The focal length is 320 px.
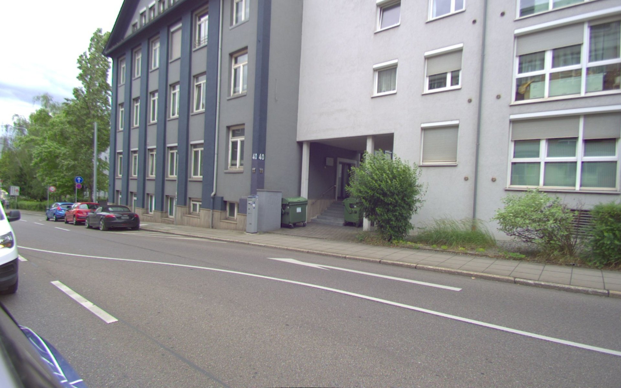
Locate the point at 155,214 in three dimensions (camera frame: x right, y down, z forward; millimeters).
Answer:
(-10111, 1434, 21725)

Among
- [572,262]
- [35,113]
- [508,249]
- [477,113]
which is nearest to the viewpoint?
[572,262]

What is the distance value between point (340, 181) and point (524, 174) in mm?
11275

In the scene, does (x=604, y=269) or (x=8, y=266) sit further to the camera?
(x=604, y=269)

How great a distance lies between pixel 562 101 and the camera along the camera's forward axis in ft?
32.1

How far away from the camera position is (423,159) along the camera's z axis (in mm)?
12681

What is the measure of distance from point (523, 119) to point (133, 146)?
24.9m

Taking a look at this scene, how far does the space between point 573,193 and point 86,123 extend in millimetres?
41137

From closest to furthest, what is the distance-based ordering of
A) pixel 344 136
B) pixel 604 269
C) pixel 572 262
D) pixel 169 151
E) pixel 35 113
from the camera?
pixel 604 269 → pixel 572 262 → pixel 344 136 → pixel 169 151 → pixel 35 113

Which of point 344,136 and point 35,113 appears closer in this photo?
point 344,136

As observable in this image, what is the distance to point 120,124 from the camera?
27171 millimetres

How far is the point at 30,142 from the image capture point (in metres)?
40.3

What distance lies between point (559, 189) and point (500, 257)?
332 centimetres

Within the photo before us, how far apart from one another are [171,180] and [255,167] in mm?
8465

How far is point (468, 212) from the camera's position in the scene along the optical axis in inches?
451

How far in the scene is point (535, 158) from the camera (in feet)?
33.9

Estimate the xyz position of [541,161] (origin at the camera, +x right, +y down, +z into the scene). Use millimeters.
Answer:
(7482, -980, 10233)

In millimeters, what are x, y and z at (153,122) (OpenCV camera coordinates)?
(-10955, -4921, 23198)

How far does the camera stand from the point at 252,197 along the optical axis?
47.1 ft

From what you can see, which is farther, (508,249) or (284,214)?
(284,214)

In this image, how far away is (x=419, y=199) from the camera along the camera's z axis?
1260cm

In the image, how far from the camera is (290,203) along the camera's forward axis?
15188 mm

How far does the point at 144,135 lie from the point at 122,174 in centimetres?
559
